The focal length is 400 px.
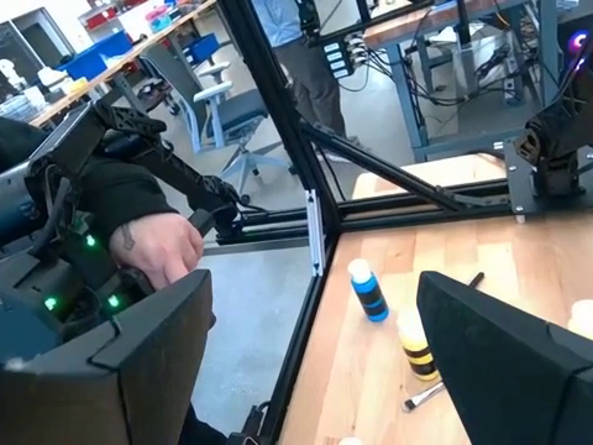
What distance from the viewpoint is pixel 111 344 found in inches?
2.53

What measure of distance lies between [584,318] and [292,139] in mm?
450

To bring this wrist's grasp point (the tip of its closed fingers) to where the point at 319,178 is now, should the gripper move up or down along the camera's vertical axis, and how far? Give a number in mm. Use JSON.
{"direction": "up", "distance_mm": 95}

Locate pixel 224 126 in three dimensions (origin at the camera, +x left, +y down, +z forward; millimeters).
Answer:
(468, -618, 2567)

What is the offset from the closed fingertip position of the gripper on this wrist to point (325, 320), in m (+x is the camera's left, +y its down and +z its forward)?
(-0.038, 0.134, 0.513)

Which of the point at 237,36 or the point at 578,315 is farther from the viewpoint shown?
the point at 237,36

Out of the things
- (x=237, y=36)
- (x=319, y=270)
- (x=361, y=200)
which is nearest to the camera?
(x=237, y=36)

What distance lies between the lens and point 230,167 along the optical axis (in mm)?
3100

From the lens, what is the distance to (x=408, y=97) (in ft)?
5.943

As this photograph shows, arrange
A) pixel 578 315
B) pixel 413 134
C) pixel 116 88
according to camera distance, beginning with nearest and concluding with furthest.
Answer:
pixel 578 315 < pixel 413 134 < pixel 116 88

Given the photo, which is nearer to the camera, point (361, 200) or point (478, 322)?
point (478, 322)

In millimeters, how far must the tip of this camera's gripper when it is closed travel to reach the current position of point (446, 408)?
427

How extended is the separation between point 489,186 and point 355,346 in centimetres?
35.3

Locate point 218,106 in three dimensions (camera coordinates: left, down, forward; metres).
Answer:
(0.506, -0.742, 2.552)

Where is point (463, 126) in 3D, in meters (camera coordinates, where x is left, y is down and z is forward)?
(-0.814, -0.468, 1.980)

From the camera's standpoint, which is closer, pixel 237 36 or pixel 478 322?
pixel 478 322

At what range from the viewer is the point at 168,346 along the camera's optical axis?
0.076m

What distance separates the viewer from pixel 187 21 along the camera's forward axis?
4.909 metres

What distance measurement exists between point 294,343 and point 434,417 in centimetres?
22.3

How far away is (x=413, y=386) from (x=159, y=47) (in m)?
2.607

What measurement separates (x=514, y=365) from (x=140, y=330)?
65 mm

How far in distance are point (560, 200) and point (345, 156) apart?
1.044ft

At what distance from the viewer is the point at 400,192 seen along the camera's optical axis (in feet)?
2.586

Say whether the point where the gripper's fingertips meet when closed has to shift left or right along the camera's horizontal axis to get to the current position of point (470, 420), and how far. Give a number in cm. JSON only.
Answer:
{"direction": "right", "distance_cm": 3.0}

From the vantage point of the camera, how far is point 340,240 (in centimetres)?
75.6

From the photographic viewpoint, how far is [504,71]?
2217 mm

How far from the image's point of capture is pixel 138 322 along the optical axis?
7.3cm
